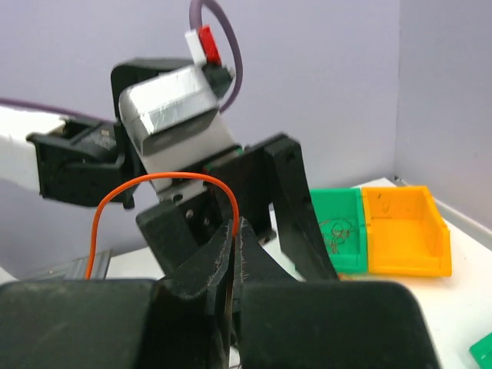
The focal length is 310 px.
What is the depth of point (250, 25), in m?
0.575
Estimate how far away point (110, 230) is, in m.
0.705
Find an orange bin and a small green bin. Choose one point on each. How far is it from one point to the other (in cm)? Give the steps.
Orange bin: at (409, 244), depth ≈ 55.9 cm
Small green bin: at (339, 209), depth ≈ 63.2 cm
Difference across the image ≈ 12.4 cm
Depth difference = 63.2 - 55.9 = 7.3 cm
Straight-line distance = sqrt(difference across the image^2 + depth difference^2) = sqrt(12.4^2 + 7.3^2) = 14.4 cm
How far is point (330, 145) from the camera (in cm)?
72.8
